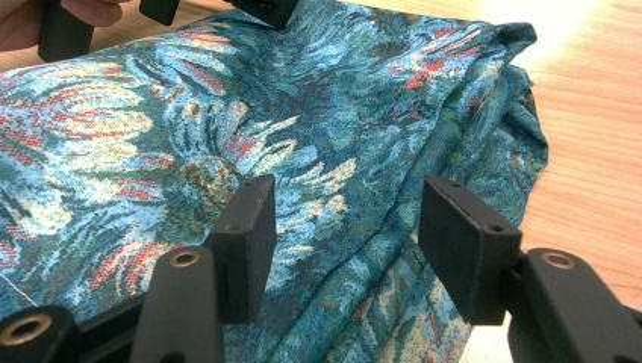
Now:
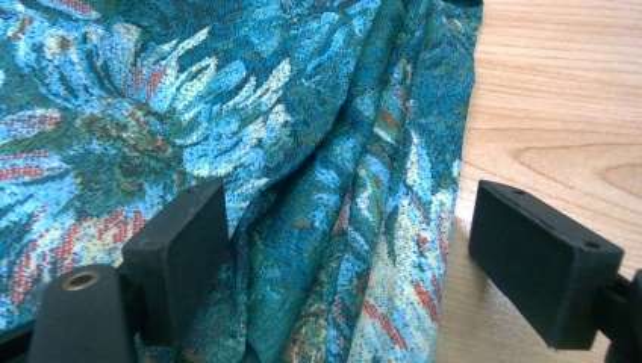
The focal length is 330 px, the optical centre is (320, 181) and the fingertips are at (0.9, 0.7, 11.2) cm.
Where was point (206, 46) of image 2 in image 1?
[291, 130]
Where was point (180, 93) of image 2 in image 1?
[261, 161]
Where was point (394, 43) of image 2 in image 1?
[447, 161]
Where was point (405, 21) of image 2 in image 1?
[462, 143]
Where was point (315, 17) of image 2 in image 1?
[382, 127]
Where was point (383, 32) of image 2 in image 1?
[436, 151]
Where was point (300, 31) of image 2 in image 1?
[369, 137]
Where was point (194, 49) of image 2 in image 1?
[282, 130]
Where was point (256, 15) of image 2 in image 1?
[337, 116]
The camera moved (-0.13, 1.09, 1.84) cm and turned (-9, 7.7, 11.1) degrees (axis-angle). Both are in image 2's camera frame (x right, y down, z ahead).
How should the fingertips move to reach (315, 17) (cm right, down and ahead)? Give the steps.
Match in image 1: (382, 127)
Lens distortion: small
Corrected for the turn = (382, 127) rotated by (9, -7.7, -11.1) degrees = (322, 66)
Disparity in y = 66 - 17 = 49 px
Pixels from centre = 66 - 181 = -115 px
Depth = (focal length · move down - pixels from centre · move ahead) / disparity = (330 · 1.09 - (-115) · 1.84) / 49 = (359.7 - (-211.6)) / 49 = 571.3 / 49 = 11.7 cm
Right of the camera = (x - centre x) · depth / focal length = (315 - 320) · 11.7 / 330 = -0.2 cm
Down from the camera = (y - centre y) · depth / focal length = (17 - 181) · 11.7 / 330 = -5.8 cm
From the fingertips = (right, down, depth) - fingertips = (-0.2, -5.8, 11.7) - (0.9, 0.7, 11.2) = (-1.1, -6.5, 0.5) cm
If I closed now, would that point be between the fingertips? no
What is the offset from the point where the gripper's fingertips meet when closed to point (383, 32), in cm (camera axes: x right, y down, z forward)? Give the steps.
Match in image 1: (436, 151)
Lens distortion: small
Corrected for the turn = (436, 151) rotated by (9, -7.7, -11.1) degrees = (378, 82)
Disparity in y = 82 - 32 = 50 px
Pixels from centre = 82 - 181 = -99 px
Depth = (focal length · move down - pixels from centre · move ahead) / disparity = (330 · 1.09 - (-99) · 1.84) / 50 = (359.7 - (-182.16)) / 50 = 541.86 / 50 = 10.8 cm
Right of the camera = (x - centre x) · depth / focal length = (383 - 320) · 10.8 / 330 = 2.1 cm
Down from the camera = (y - centre y) · depth / focal length = (32 - 181) · 10.8 / 330 = -4.9 cm
From the fingertips = (right, down, depth) - fingertips = (2.1, -4.9, 10.8) - (0.9, 0.7, 11.2) = (1.2, -5.6, -0.4) cm
If I closed now, would that point be between the fingertips? no
